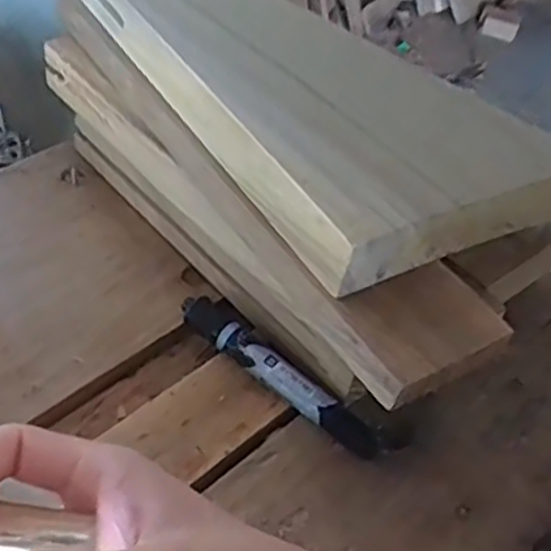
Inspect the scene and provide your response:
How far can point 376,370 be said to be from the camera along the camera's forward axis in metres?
0.331

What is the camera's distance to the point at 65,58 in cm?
50.6

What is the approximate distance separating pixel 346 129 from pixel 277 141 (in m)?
0.038

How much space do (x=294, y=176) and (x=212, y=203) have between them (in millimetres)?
78

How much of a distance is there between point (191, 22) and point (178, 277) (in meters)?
0.153

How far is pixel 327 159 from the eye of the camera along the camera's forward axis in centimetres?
36.4

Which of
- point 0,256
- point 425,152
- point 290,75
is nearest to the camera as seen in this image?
point 425,152

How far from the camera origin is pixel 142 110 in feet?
1.507

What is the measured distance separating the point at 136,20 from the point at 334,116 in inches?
5.79

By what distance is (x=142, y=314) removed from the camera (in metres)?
0.450

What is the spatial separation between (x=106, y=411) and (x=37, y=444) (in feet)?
0.549

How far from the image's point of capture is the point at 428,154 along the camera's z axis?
366 millimetres

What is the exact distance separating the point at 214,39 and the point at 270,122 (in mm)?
80

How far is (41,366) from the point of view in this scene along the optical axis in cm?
41.2

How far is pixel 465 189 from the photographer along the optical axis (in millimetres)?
362

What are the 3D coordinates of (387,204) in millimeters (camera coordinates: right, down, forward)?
(50, -32, 346)

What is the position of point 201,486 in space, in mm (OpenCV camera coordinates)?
(-38, 108, 378)

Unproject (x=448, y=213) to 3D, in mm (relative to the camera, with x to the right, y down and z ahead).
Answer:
(78, -28, 352)

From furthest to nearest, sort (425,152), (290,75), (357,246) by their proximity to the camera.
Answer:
(290,75) → (425,152) → (357,246)

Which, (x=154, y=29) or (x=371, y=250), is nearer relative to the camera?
(x=371, y=250)

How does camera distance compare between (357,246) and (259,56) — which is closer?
(357,246)

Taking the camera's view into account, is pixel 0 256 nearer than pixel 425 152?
No

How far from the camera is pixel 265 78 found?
40.9 cm
